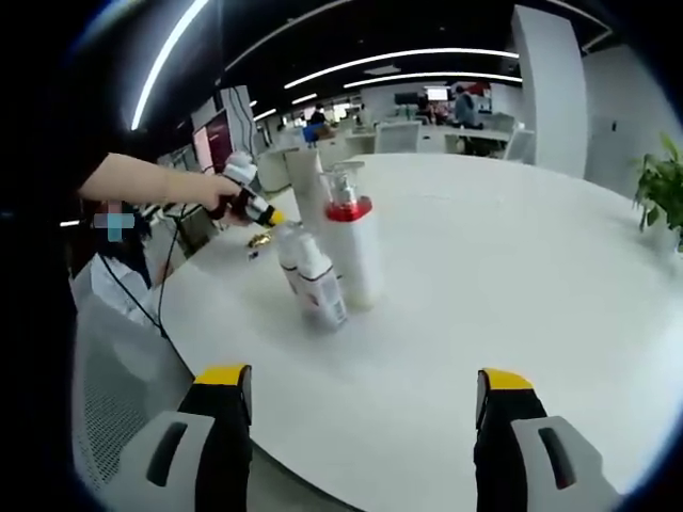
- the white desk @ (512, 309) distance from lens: 22.2cm.
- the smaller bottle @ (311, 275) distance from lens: 20.2cm.
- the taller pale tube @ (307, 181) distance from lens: 21.1cm.
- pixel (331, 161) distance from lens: 268.9cm.
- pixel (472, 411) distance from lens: 14.8cm.
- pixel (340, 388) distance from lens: 19.4cm.
